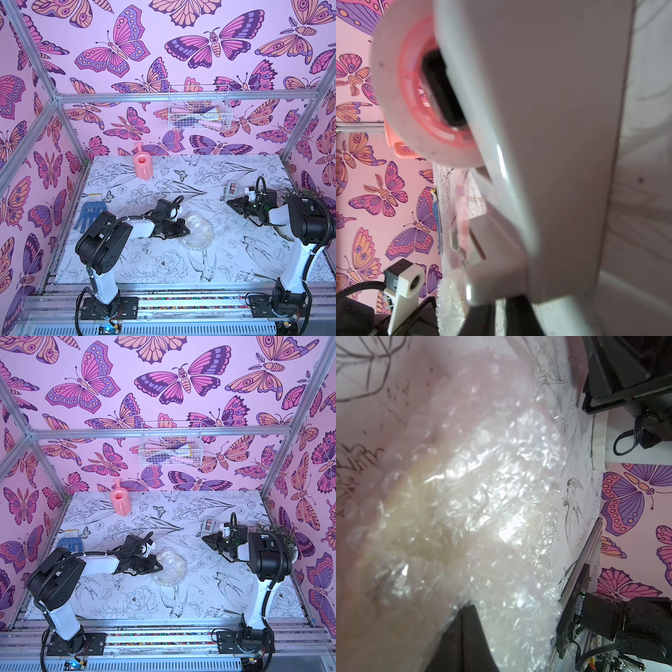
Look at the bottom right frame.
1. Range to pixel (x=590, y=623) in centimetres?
40
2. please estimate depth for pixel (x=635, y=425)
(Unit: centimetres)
26
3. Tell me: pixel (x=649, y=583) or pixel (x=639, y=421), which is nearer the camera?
pixel (x=639, y=421)
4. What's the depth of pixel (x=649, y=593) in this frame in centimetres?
67
